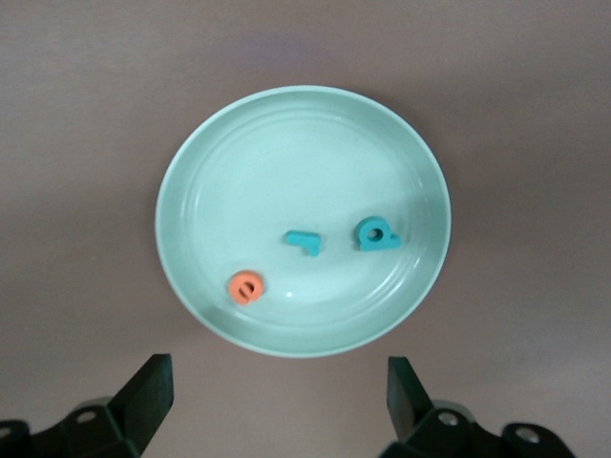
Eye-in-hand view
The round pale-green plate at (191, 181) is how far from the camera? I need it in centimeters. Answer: It's about 24 centimeters away.
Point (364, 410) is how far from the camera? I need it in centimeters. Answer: It's about 35 centimeters away.
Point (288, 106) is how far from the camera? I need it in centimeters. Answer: It's about 23 centimeters away.
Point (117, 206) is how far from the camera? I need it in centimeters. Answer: It's about 26 centimeters away.
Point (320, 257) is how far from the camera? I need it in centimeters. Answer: It's about 28 centimeters away.
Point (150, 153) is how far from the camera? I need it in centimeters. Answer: It's about 25 centimeters away.
